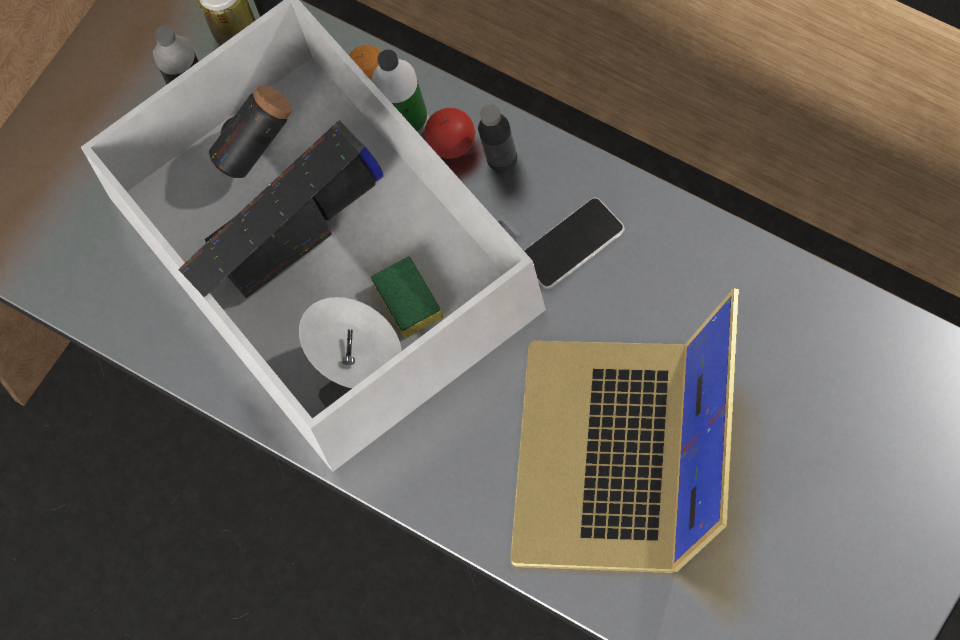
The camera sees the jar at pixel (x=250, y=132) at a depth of 4.0 meters.
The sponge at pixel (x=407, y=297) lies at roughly 4.0 meters from the camera.
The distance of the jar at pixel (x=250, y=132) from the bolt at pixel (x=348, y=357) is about 0.4 meters.
